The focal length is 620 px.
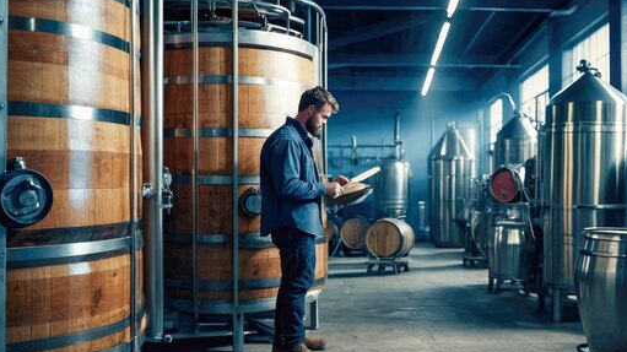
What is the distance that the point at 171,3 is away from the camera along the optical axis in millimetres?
5370

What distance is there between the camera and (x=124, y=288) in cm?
312

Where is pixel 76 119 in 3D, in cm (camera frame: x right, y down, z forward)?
(-106, -25, 285)

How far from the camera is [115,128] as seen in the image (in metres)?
3.07

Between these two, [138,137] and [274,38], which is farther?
[274,38]

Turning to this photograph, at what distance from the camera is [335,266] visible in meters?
11.7

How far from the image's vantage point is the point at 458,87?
1918cm

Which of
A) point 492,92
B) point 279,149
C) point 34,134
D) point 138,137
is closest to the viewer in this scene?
point 34,134

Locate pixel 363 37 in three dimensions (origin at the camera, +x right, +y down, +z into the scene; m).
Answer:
(1.10, -3.04, 13.61)

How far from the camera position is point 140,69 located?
3407 mm

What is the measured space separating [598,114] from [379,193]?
9869 millimetres

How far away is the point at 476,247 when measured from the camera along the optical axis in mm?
11133

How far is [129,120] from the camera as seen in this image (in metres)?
3.19

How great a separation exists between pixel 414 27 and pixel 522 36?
2530 millimetres

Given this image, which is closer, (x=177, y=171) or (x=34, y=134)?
(x=34, y=134)

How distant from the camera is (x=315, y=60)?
5.53 meters

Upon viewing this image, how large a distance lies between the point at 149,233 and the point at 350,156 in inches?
625

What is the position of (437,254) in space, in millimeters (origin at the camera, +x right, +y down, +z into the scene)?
(2801, 1775, 13944)

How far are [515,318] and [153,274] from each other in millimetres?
4389

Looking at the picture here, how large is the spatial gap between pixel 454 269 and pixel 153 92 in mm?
8634

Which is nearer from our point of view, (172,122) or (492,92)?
(172,122)

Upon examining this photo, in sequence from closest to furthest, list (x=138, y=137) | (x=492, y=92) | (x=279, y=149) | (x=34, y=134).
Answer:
1. (x=34, y=134)
2. (x=138, y=137)
3. (x=279, y=149)
4. (x=492, y=92)

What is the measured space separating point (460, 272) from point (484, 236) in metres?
0.82
